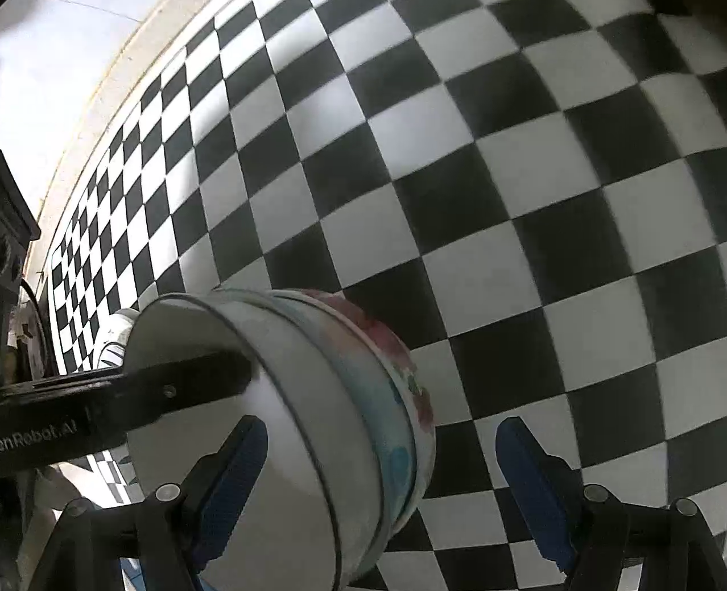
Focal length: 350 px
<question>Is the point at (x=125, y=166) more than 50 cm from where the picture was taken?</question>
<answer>No</answer>
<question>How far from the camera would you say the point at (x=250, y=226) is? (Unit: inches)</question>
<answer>8.1 in</answer>
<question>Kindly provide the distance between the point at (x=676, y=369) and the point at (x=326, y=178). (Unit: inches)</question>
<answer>7.6 in</answer>
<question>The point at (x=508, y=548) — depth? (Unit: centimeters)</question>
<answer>13.5 cm</answer>
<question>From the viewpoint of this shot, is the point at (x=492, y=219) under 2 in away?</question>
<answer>No</answer>
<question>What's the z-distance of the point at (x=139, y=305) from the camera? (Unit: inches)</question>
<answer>11.1 in</answer>
